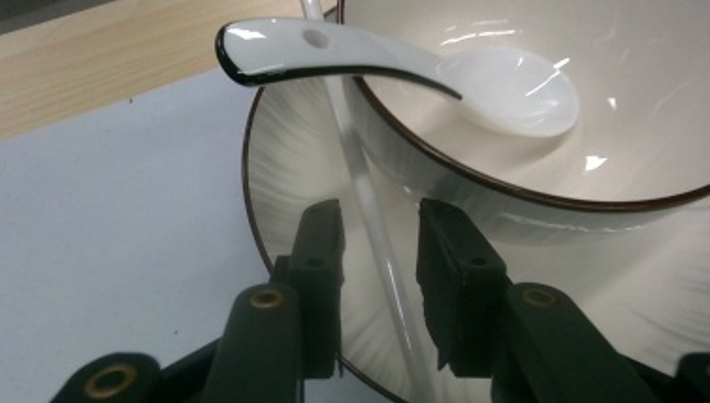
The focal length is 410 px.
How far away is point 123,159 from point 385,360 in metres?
0.135

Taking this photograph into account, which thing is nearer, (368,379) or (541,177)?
(368,379)

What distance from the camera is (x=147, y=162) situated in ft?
0.555

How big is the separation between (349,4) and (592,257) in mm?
122

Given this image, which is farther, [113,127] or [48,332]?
[113,127]

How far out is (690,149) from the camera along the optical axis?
0.118 m

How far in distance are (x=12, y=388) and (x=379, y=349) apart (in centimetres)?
12.2

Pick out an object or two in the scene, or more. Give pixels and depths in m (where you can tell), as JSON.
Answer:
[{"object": "white spoon", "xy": [432, 66], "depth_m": 0.117}, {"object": "wooden strip", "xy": [83, 66], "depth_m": 0.221}, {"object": "white chopstick", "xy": [381, 255]}]

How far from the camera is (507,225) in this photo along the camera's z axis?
0.301 feet

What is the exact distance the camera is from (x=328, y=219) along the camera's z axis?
0.313 feet

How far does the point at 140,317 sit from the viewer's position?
141mm

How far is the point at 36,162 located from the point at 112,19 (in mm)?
117

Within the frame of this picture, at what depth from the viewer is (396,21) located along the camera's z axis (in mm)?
137

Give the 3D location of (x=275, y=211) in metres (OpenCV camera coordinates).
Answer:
(-0.027, 0.003, 0.137)

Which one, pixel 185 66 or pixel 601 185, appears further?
pixel 185 66

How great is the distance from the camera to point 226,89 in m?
0.188

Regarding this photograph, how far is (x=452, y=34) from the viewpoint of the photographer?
15.3cm

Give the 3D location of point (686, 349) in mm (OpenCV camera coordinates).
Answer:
(99, 44, 125)
